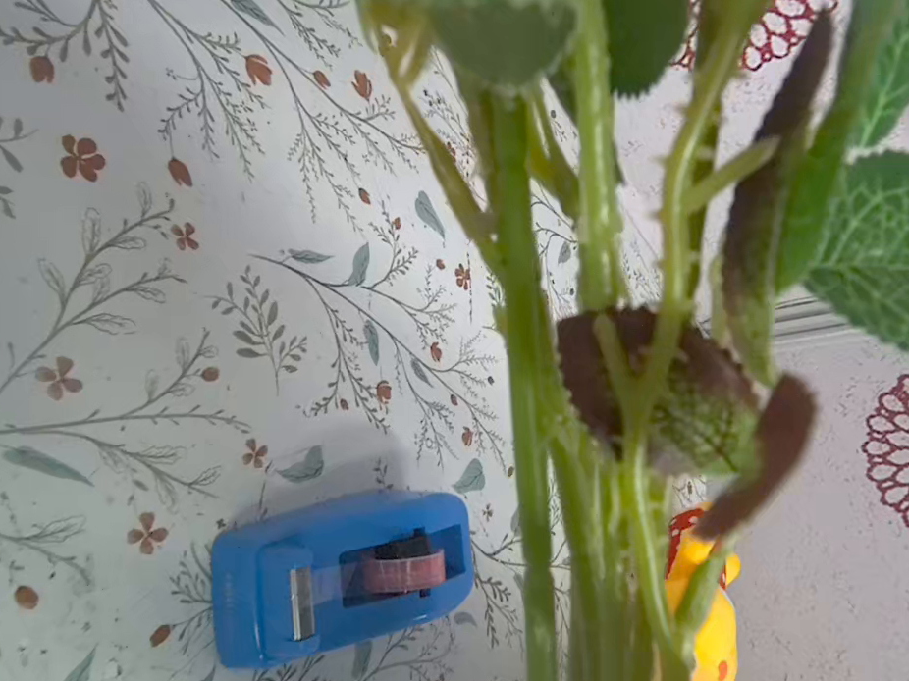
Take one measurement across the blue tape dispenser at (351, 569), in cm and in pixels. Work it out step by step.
True span ~ 11.7 cm
Opposite edges: (212, 609), (470, 536)
Span in pixels = sqrt((470 - 212)**2 + (609 - 536)**2) = 268 px
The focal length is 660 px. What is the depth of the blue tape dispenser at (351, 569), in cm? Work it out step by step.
Distance = focal length * true span / span in pixels = 660 * 11.7 / 268 = 28.8 cm
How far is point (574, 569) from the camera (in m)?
0.089
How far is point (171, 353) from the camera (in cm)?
26.2
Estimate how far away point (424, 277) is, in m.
0.394
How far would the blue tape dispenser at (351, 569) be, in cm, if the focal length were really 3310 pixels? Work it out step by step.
Distance = focal length * true span / span in pixels = 3310 * 11.7 / 268 = 144.5 cm
